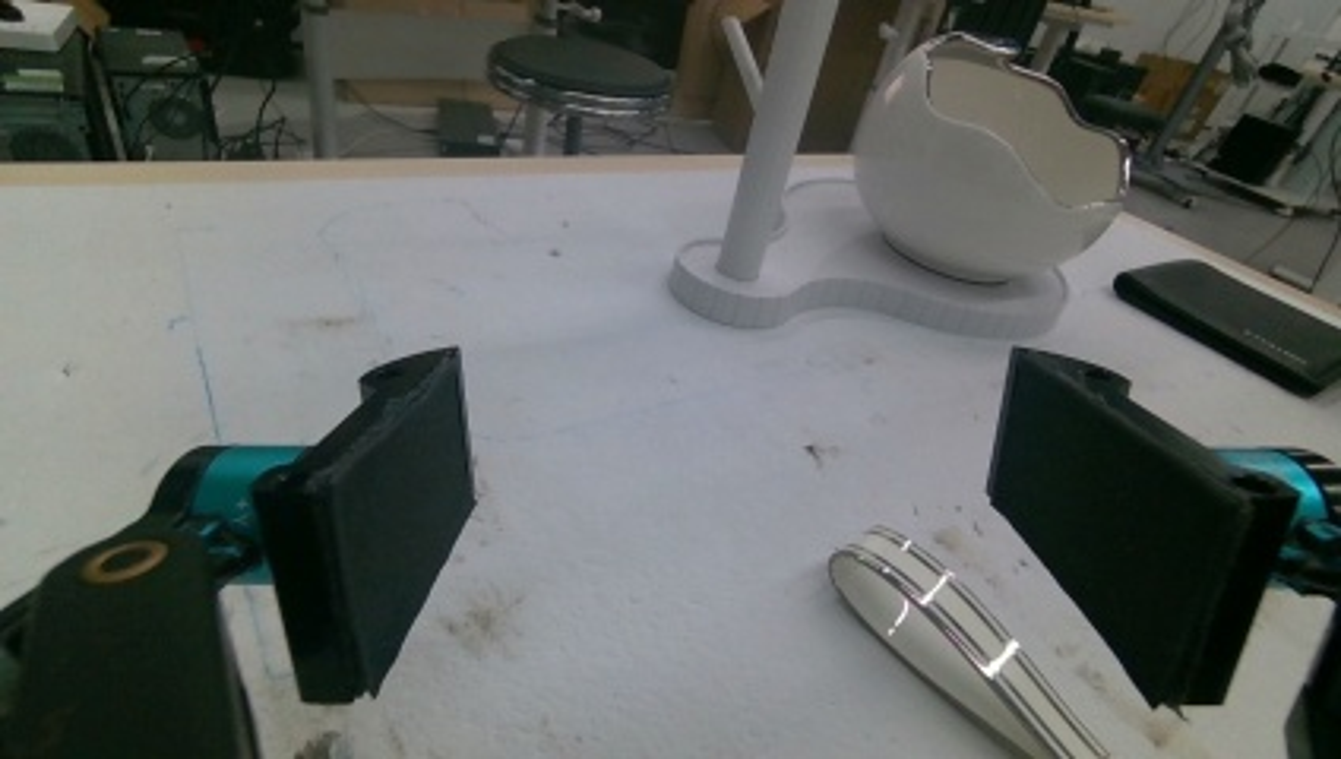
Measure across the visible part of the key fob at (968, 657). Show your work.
Real span ~ 2.2 cm
Edge pixels: (938, 688), (1000, 626)
Apparent span = sqrt((1000 - 938)**2 + (688 - 626)**2) = 88 px
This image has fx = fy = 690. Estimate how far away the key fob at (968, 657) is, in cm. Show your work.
Distance = focal length * real span / apparent span = 690 * 2.2 / 88 = 17.3 cm
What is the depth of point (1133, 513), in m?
0.077
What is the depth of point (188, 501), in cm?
7.5
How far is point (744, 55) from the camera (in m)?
0.292
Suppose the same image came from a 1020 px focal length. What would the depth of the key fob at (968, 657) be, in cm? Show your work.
Distance = focal length * real span / apparent span = 1020 * 2.2 / 88 = 25.5 cm
